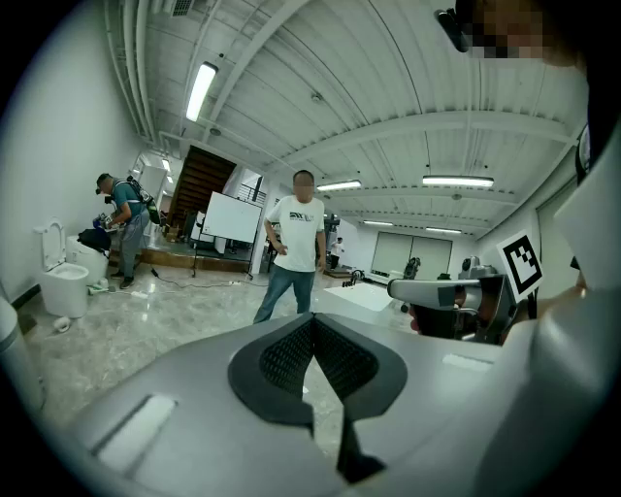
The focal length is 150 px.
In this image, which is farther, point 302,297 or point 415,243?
point 415,243

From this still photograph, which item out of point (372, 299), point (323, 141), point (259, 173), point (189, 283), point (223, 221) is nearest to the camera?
point (372, 299)

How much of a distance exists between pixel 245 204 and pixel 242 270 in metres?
1.573

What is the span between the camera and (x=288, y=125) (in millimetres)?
2020

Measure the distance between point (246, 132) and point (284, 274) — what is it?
2730 millimetres

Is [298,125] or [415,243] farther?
[415,243]

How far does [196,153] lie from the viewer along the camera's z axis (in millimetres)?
2629

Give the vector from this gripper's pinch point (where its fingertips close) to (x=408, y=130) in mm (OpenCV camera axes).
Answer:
(1170, -1440, 1222)

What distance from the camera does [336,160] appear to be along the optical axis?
2750 millimetres

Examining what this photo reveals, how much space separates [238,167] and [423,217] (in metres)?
5.728

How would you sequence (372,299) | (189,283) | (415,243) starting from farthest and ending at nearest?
(415,243)
(189,283)
(372,299)

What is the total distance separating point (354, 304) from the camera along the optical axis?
1435mm

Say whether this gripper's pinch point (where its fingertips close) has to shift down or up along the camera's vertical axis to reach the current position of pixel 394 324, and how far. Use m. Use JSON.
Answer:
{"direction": "down", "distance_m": 1.230}

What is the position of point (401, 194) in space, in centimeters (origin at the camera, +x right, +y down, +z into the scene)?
(213.7, -116.7, 309.4)

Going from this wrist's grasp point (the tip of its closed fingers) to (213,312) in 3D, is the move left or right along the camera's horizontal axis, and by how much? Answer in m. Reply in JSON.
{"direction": "left", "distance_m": 1.149}

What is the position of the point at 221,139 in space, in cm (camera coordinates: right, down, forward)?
(-192.8, -222.2, 242.8)

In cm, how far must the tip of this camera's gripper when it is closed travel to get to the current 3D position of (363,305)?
146.2

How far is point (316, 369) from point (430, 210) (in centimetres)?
500.6

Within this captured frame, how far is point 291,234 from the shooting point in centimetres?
136.1

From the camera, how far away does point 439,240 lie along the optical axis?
12.738ft

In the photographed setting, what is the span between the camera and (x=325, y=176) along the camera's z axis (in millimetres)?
3454

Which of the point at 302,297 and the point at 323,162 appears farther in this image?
the point at 323,162

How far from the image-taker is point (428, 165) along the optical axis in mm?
2035

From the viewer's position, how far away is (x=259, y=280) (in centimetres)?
298.6

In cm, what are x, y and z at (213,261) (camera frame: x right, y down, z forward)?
(-215.5, 40.5, 284.3)

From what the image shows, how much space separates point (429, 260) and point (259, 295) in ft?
16.412

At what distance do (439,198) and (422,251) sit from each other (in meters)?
1.868
